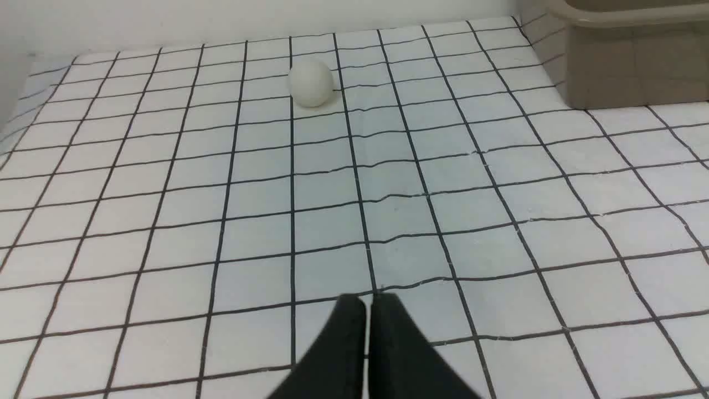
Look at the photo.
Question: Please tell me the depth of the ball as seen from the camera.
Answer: Its depth is about 0.423 meters.

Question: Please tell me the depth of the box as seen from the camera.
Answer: Its depth is about 0.362 meters.

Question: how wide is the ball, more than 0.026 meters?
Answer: Yes.

